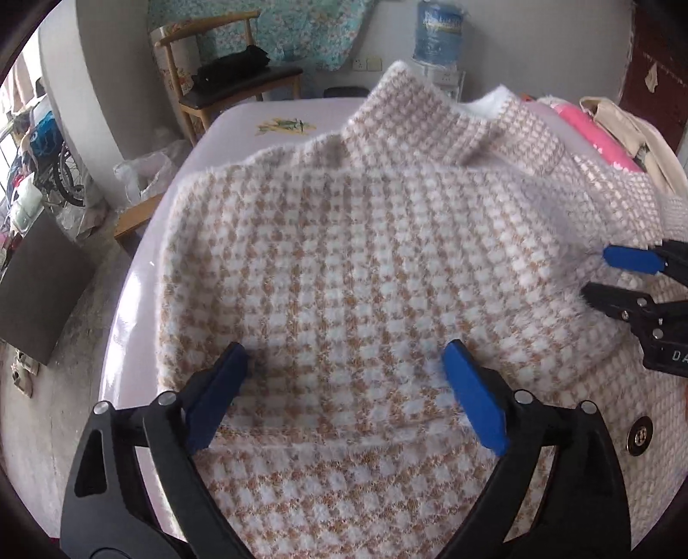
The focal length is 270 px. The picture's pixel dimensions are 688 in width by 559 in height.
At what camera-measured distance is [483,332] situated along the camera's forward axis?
4.46 inches

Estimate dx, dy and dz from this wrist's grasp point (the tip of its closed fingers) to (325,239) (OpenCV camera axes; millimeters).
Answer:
(-11, -54, 11)

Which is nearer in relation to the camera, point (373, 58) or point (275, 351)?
point (275, 351)

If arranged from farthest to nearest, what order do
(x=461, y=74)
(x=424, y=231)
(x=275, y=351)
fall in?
(x=461, y=74) > (x=424, y=231) > (x=275, y=351)

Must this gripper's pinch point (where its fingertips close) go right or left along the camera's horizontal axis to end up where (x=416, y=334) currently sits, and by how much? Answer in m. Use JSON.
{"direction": "right", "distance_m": 0.032}

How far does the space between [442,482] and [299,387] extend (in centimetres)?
7.6

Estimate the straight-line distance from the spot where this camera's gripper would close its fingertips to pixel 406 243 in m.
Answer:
0.06

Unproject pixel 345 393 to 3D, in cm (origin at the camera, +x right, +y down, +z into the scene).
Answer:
(0.0, 4.9, 10.1)

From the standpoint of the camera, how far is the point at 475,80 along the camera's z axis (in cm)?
121.4

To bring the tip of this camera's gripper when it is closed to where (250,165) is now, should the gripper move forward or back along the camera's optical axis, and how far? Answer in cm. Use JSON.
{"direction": "forward", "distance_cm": 3.0}

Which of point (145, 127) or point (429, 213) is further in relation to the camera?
point (145, 127)

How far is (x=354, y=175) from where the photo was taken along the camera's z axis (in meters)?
0.17

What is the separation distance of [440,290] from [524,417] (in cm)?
7.7

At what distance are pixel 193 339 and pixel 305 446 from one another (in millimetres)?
69

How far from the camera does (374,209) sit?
153 mm

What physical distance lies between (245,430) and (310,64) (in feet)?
5.09

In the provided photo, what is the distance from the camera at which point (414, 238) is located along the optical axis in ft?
0.47

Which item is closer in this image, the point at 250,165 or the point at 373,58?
the point at 250,165

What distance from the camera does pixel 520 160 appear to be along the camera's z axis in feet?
0.69

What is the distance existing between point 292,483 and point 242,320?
0.261 ft

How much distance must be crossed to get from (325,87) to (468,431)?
159.6cm

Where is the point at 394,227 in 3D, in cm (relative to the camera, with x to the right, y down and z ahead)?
(2.8, -2.7, 14.7)

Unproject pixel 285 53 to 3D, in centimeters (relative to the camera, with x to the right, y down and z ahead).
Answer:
(-31.4, -115.6, 98.8)

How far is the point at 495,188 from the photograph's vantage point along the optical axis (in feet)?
0.52

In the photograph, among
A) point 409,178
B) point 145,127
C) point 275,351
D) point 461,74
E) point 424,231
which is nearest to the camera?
point 275,351

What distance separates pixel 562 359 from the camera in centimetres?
9.6

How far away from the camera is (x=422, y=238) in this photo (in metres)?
0.14
